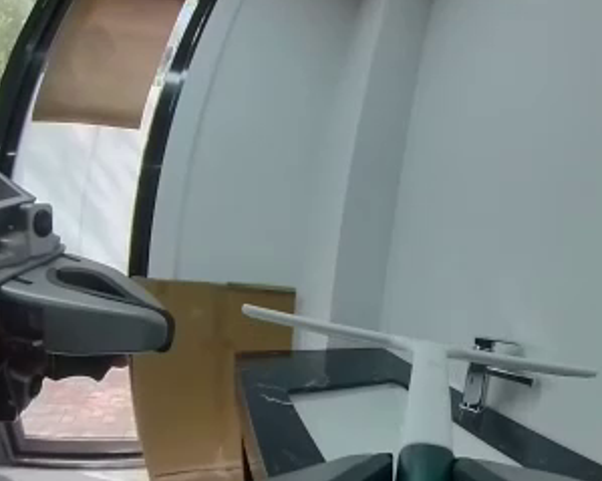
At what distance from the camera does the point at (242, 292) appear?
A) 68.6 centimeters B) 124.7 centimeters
B) 124.7 centimeters
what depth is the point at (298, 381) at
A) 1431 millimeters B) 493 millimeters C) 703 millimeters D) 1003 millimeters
C) 703 millimeters
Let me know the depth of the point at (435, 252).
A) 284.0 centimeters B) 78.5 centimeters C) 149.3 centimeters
B) 78.5 centimeters
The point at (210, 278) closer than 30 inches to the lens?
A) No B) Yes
A) No
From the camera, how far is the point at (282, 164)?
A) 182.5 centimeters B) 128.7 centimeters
B) 128.7 centimeters
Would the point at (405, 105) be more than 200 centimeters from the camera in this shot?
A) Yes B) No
B) No
